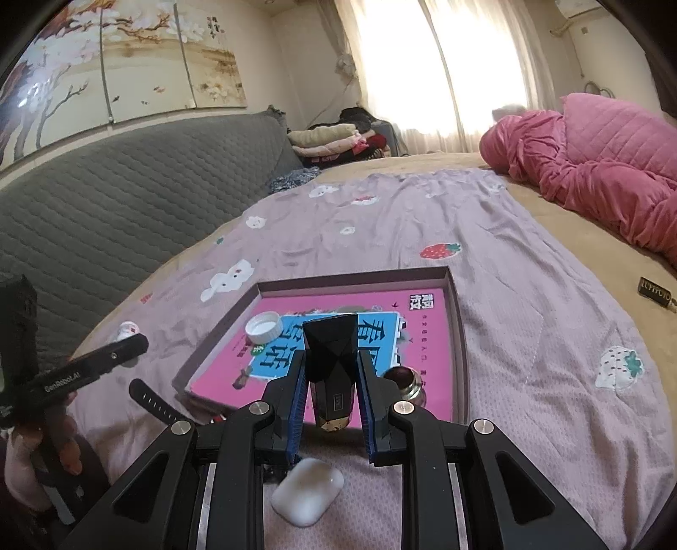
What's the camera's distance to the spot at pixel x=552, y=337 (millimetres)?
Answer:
Approx. 203 millimeters.
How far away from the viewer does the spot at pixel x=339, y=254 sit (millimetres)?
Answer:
Approx. 504 millimeters.
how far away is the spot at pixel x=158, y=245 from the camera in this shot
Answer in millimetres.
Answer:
Approx. 774 millimeters.
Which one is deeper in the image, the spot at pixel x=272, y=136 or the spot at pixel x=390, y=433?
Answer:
The spot at pixel x=272, y=136.
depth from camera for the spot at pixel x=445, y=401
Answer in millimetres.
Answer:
Approx. 193 millimeters.
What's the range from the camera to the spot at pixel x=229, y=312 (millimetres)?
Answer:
Approx. 365 millimeters.
